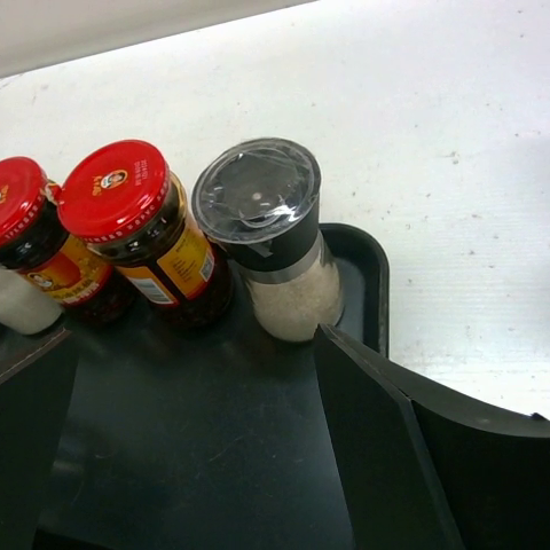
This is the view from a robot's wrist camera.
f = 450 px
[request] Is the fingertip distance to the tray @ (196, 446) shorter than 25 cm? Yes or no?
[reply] Yes.
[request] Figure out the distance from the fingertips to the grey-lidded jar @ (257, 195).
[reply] Right now, the grey-lidded jar @ (257, 195) is 8.6 cm from the gripper tips.
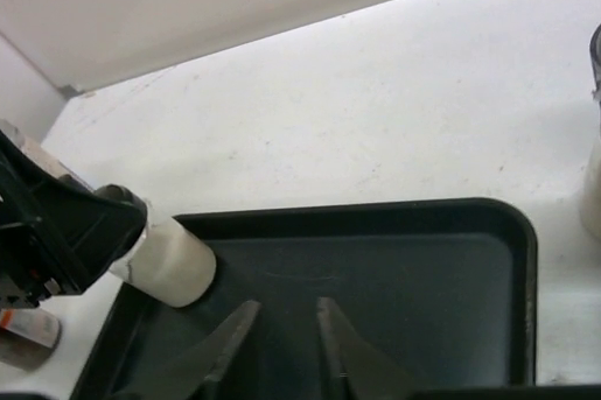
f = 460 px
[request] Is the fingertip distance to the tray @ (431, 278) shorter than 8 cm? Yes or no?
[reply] No.
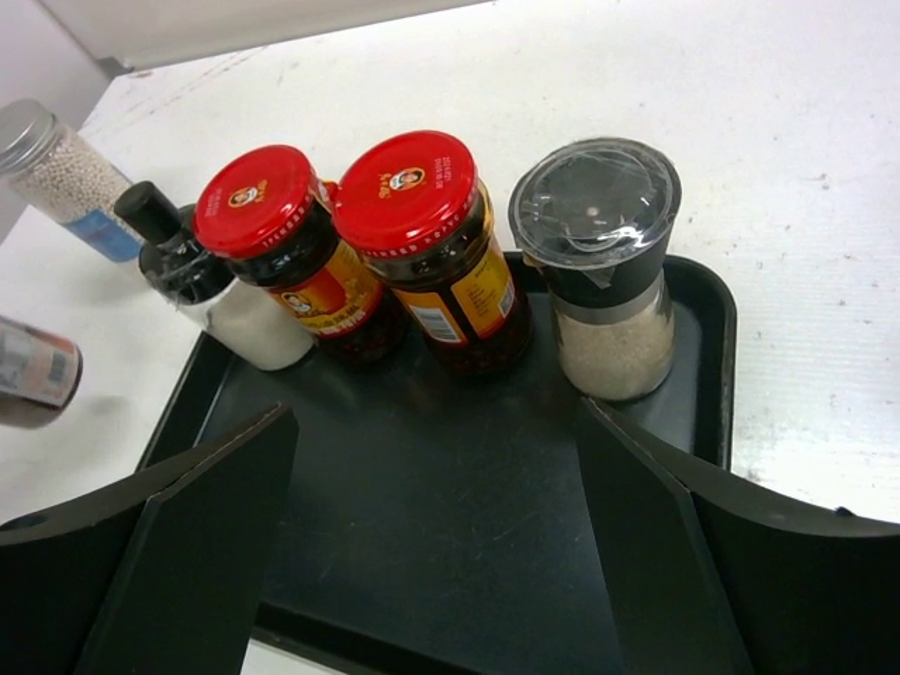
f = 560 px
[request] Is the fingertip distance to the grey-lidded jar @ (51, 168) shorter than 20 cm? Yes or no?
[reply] No.
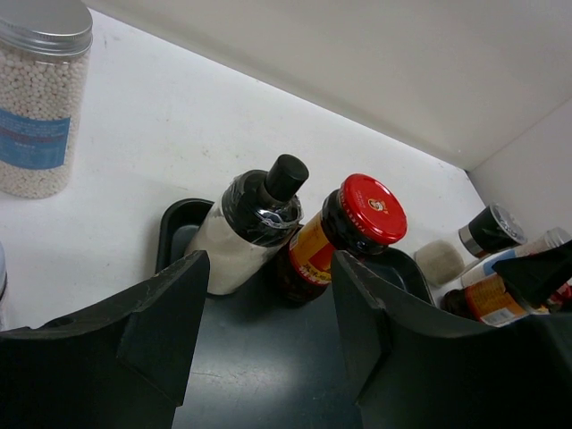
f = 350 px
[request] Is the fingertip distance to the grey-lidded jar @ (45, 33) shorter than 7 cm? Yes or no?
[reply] No.
